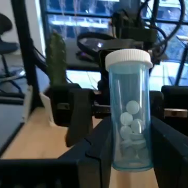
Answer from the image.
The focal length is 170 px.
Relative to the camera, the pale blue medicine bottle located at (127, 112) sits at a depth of 0.1 metres.
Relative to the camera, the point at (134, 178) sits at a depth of 0.5 metres.
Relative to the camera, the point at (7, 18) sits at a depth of 2.6 metres.
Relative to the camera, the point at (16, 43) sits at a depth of 2.7 metres.
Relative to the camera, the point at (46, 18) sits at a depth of 3.8 metres.
